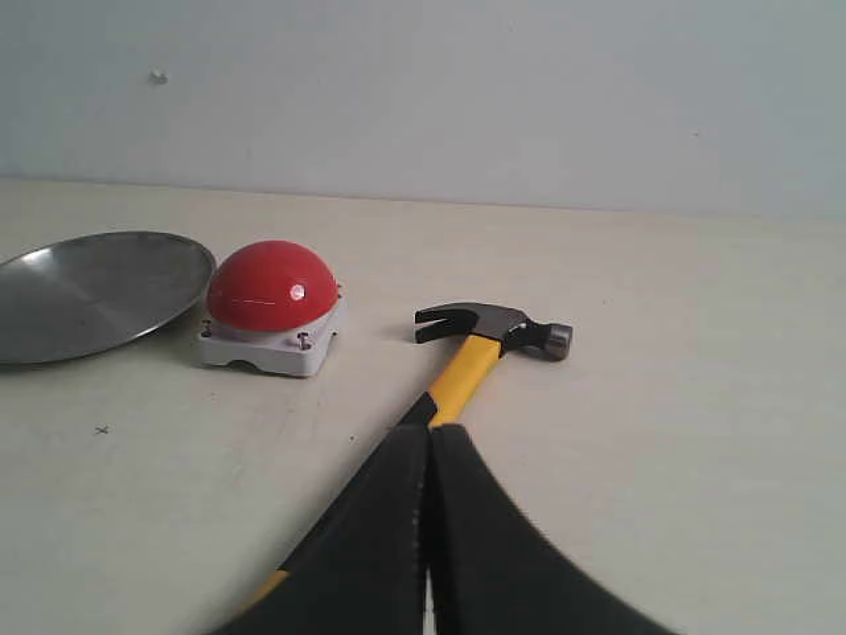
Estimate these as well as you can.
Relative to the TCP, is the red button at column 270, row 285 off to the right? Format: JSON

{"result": false}

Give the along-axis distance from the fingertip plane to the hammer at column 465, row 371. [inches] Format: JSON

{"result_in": 10.1}

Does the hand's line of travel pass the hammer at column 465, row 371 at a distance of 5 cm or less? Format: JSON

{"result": false}

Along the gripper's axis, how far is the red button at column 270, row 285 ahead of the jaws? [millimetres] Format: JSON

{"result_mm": 307}

